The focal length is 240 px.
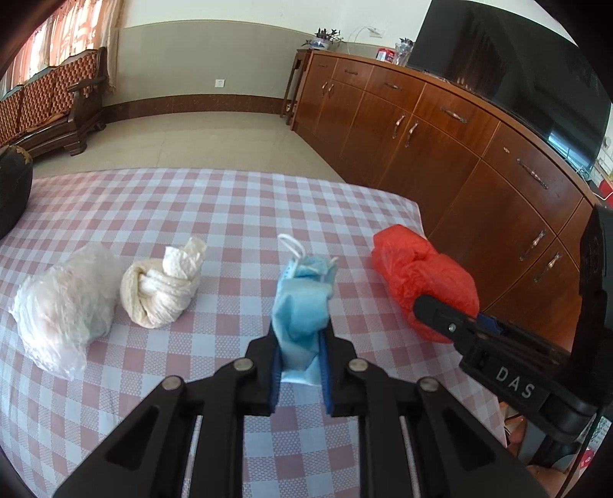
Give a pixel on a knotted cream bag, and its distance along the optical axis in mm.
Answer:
[161,287], 110 mm

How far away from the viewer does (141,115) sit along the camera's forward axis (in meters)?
1.53

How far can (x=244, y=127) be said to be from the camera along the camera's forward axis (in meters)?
1.66

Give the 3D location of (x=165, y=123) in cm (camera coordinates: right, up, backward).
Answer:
(-113.4, 116.3, -149.0)

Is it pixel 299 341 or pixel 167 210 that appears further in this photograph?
pixel 167 210

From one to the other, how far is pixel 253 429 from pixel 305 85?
2050 mm

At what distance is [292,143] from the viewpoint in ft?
5.21

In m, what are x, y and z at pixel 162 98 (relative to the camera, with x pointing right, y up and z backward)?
(-1.278, 1.521, -1.510)

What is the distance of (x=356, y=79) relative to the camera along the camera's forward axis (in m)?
1.02

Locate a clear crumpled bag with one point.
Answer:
(65, 307)

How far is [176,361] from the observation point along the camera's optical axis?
0.368ft

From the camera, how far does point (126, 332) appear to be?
0.11 m

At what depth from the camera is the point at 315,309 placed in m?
0.09

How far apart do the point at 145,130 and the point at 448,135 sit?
2.01 meters

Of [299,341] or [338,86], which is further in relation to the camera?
[338,86]

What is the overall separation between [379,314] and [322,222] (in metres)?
0.11

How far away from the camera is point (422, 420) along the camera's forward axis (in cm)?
5.4

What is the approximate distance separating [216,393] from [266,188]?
8.61 inches

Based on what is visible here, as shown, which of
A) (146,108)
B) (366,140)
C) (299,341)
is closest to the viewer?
(299,341)
